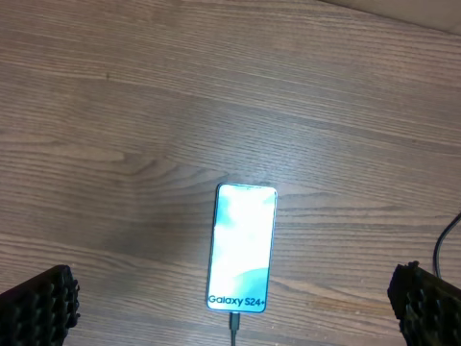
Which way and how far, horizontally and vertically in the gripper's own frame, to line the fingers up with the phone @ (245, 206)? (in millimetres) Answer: right: 20 millimeters; down: 137 millimeters
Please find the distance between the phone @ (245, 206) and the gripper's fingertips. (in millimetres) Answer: 298 millimeters
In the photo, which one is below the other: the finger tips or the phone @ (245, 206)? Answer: the finger tips
